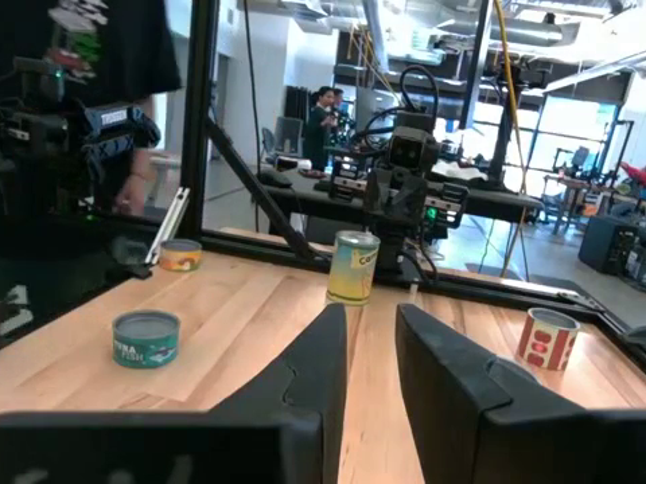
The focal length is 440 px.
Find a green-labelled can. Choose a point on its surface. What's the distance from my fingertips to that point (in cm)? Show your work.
Where the fingertips would meet: at (377, 319), depth ≈ 10.9 cm
Green-labelled can: at (144, 328), depth ≈ 43.8 cm
Ahead = object depth − fingertip depth = 43.8 − 10.9 = 32.9 cm
Right of the fingertips ≈ -20.2 cm
Down from the fingertips ≈ 6.6 cm
Distance = √(ahead² + right² + down²) = √(32.9² + (-20.2)² + 6.6²) = 39.2 cm
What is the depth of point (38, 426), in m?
0.04
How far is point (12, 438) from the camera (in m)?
0.04
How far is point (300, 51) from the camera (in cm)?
499.5
